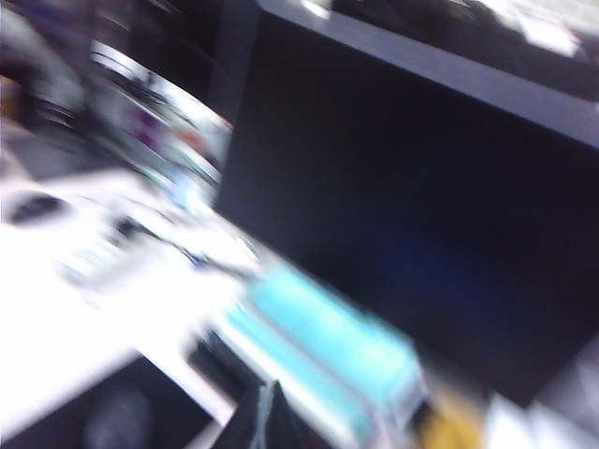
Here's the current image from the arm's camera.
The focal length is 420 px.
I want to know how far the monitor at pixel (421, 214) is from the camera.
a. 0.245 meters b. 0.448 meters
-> b
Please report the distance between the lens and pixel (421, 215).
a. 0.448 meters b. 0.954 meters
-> a
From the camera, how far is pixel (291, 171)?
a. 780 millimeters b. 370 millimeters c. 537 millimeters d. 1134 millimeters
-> c
